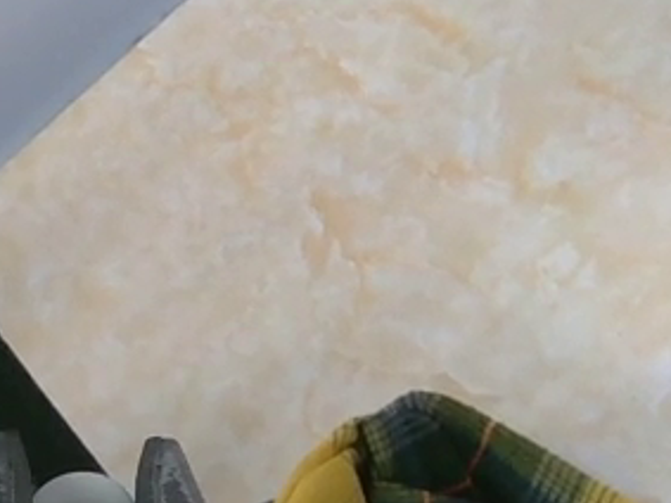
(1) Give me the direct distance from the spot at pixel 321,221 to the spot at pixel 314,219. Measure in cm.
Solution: 0.5 centimeters
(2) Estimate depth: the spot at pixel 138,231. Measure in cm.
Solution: 55.6 centimeters
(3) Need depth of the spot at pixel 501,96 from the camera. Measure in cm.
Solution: 52.2 centimeters
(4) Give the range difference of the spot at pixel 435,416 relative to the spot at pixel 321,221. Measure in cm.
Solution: -12.9 centimeters
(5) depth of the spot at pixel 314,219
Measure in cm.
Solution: 52.1 centimeters
